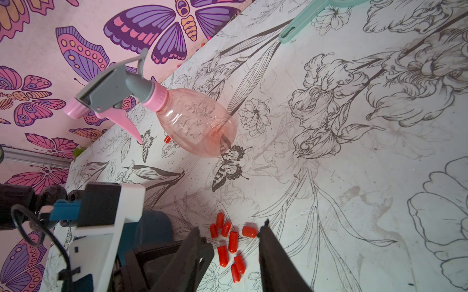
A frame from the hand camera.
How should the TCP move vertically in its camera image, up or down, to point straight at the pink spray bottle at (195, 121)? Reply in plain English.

Nudge it up.

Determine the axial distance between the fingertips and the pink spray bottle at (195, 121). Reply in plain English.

About 138 mm along the axis.

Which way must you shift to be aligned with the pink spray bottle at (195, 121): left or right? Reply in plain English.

My answer: left.

